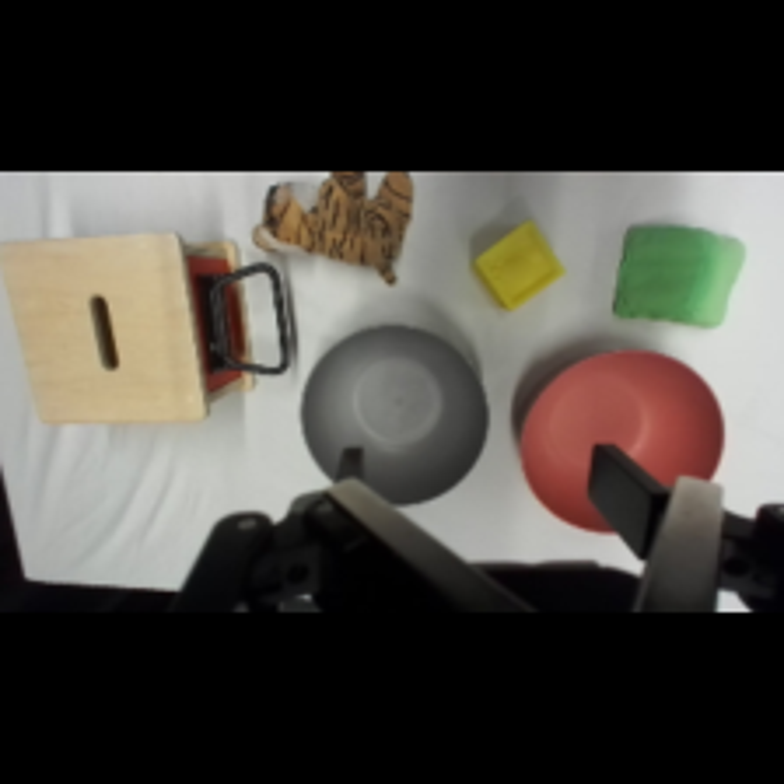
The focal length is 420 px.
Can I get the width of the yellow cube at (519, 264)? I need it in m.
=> 0.056 meters
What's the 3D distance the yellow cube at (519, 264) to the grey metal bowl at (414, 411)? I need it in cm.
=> 17.6 centimeters
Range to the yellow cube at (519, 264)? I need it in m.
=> 0.359 meters
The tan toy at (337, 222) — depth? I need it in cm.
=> 34.3 centimeters
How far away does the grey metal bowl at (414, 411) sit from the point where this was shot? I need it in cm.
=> 44.5 centimeters
